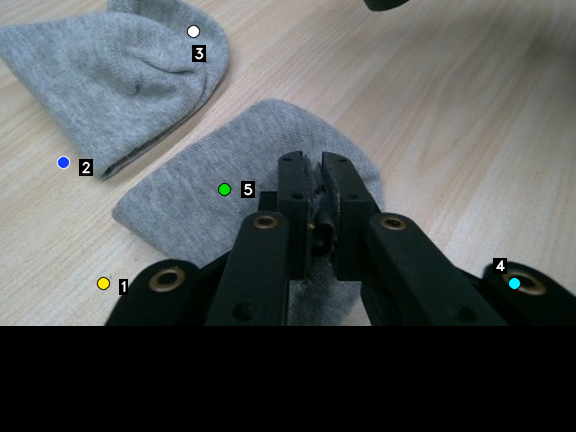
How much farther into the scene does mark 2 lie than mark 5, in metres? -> 0.026 metres
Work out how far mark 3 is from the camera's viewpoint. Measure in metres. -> 0.153 metres
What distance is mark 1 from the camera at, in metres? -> 0.102 metres
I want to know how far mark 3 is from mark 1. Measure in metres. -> 0.123 metres
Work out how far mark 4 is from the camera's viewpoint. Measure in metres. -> 0.053 metres
